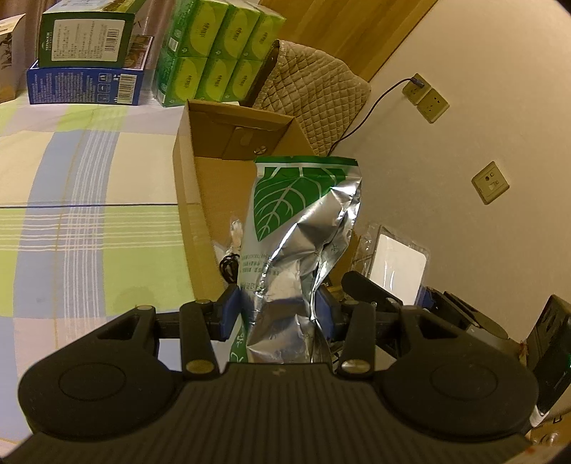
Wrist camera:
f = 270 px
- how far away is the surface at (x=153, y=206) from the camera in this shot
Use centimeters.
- 39.6 centimeters
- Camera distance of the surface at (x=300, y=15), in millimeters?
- 559 millimeters
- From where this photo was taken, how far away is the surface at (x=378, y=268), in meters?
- 0.212 meters
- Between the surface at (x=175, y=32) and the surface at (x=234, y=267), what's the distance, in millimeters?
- 466 millimeters
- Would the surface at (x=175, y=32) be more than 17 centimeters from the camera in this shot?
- yes
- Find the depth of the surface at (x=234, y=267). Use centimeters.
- 33.9 centimeters
